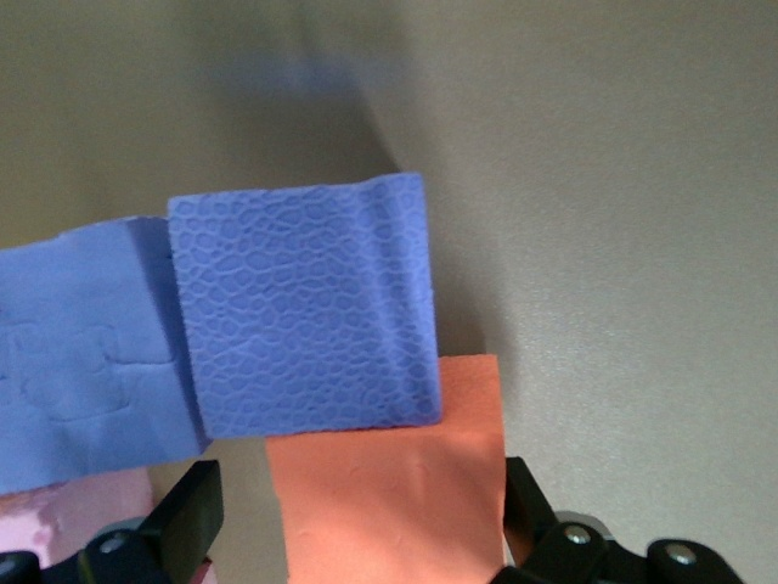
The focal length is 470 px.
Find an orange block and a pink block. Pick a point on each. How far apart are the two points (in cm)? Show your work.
Orange block: at (398, 505), depth: about 11.8 cm
Pink block: at (50, 522), depth: about 12.7 cm
Offset across the image: about 9.5 cm
Depth offset = 12.7 - 11.8 = 0.9 cm
Total distance = sqrt(offset across the image^2 + depth offset^2) = sqrt(9.5^2 + 0.9^2) = 9.5 cm
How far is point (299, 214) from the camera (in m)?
0.103
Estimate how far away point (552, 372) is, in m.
0.171
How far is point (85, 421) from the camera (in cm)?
11.5
